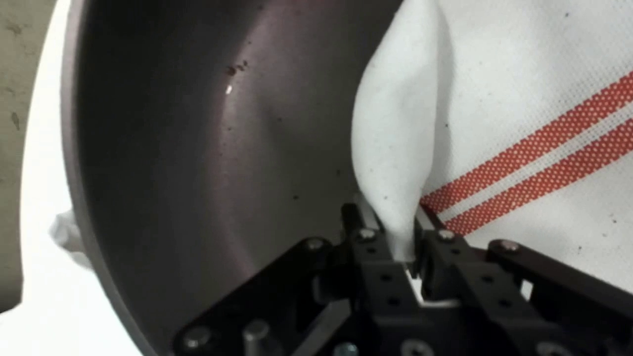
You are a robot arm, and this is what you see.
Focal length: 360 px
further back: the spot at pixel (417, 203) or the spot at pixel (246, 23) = spot at pixel (246, 23)
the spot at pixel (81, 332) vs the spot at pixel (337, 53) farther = spot at pixel (81, 332)
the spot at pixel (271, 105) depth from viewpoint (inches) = 7.1
